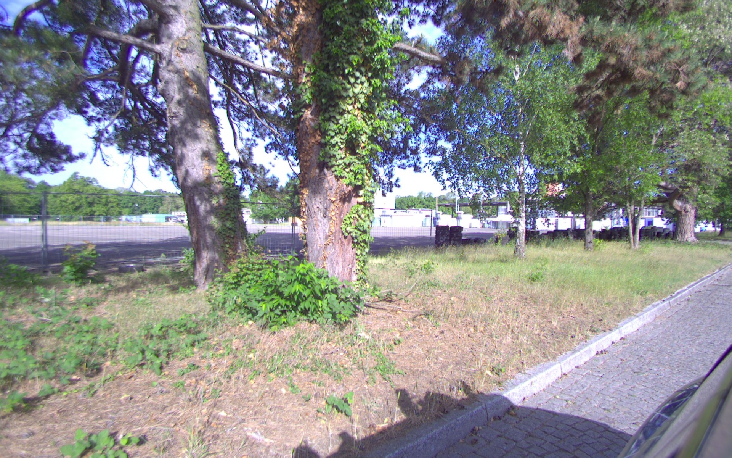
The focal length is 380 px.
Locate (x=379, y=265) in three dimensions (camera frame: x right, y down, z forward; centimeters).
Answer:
(45, 93, 896)

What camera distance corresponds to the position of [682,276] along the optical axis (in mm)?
9559

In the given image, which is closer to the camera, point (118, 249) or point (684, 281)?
point (684, 281)

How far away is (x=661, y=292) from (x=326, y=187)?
7.52m

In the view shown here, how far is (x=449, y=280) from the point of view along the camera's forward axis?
7.24 meters

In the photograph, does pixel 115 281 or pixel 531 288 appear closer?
pixel 531 288

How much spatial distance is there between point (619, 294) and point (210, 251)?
7.13 meters

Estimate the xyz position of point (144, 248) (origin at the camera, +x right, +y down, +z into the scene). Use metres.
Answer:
(-9.92, 1.06, 17.33)

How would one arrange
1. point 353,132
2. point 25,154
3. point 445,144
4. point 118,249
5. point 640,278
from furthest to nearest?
point 118,249 > point 445,144 > point 25,154 > point 640,278 > point 353,132

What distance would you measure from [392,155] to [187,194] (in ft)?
25.1

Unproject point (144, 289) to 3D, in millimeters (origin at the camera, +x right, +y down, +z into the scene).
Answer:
(-3641, 1050, 6352)

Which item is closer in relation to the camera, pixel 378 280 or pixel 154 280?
pixel 378 280

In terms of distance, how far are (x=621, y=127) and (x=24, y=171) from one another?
61.6ft

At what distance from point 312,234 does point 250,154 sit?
7339 mm

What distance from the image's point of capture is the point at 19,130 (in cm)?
926

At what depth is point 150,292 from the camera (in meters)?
5.80

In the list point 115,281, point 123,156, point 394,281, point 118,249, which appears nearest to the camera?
point 394,281

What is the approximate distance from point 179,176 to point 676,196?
28.0 meters

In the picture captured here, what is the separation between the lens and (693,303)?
302 inches

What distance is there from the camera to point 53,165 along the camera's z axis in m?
10.2

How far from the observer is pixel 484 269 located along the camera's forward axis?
886cm

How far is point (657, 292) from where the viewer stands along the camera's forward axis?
305 inches

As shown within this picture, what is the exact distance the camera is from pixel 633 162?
14838 mm
